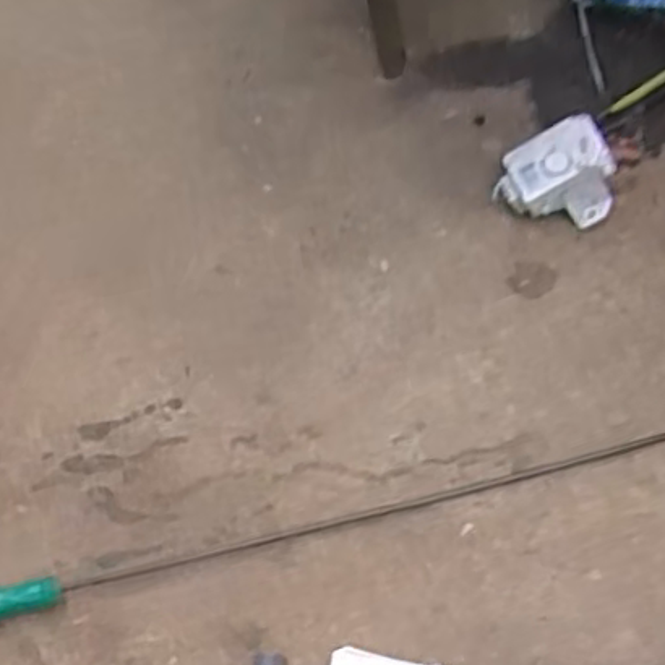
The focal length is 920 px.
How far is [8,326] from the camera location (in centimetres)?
87.0

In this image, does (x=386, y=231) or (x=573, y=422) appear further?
(x=386, y=231)

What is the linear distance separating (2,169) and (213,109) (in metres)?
0.231

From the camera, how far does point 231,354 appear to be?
843 millimetres

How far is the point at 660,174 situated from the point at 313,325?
0.357 metres

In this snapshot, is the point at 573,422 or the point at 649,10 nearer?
the point at 573,422

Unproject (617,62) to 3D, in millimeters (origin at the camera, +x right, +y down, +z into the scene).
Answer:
(285, -270, 931)

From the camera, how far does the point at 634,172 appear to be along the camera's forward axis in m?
0.877

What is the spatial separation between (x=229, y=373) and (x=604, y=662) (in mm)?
392

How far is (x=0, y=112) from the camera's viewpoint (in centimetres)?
101.5

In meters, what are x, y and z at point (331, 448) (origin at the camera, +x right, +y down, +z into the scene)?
(-0.001, 0.099, 0.787)

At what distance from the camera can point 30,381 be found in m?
0.840

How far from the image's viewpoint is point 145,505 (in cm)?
78.2

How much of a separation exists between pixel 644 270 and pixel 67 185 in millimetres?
573

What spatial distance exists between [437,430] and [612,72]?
0.419 meters

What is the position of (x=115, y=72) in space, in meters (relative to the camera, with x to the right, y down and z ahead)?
(-0.238, -0.286, 1.020)

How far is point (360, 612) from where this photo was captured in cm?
72.5

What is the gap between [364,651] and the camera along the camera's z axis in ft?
2.314

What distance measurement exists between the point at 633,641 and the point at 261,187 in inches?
21.10

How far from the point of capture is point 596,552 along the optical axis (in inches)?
28.33

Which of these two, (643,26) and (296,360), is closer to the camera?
(296,360)
